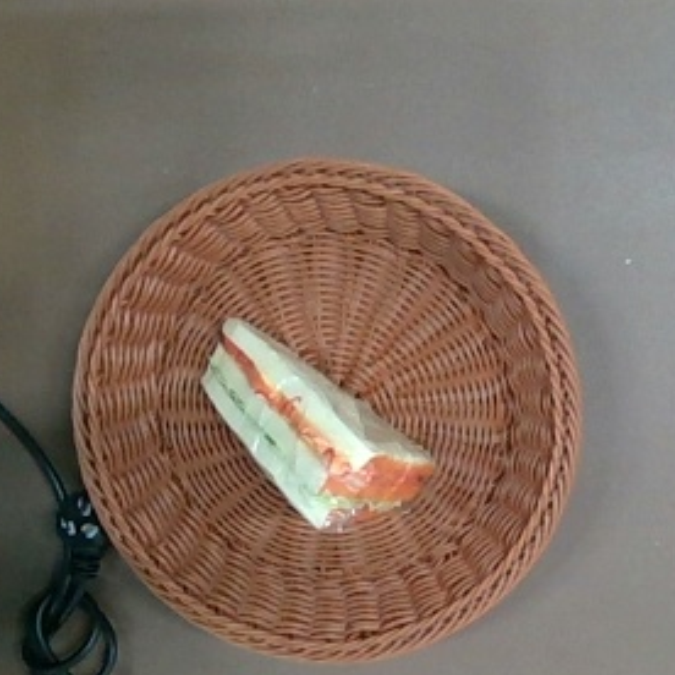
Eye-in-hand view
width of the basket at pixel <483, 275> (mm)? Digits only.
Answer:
293
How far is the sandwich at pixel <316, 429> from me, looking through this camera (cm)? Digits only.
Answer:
49.3
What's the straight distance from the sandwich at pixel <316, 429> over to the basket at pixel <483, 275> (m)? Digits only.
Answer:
0.136
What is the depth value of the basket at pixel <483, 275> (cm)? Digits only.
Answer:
54.3
